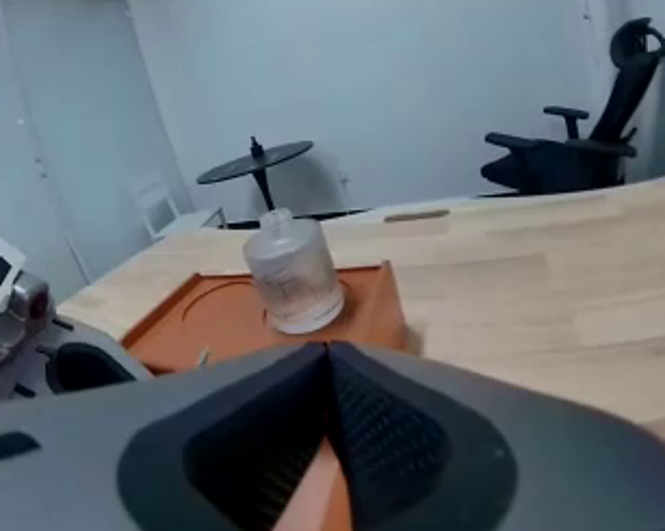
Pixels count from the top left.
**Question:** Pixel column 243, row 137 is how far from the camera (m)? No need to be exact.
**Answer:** 2.36m

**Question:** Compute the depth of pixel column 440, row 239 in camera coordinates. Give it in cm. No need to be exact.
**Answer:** 48cm

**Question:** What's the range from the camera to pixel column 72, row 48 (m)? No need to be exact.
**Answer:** 1.59m

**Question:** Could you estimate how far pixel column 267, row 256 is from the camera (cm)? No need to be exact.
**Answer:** 24cm

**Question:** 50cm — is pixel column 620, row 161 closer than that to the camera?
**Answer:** No

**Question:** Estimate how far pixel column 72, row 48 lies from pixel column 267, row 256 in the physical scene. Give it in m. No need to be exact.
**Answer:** 2.66m

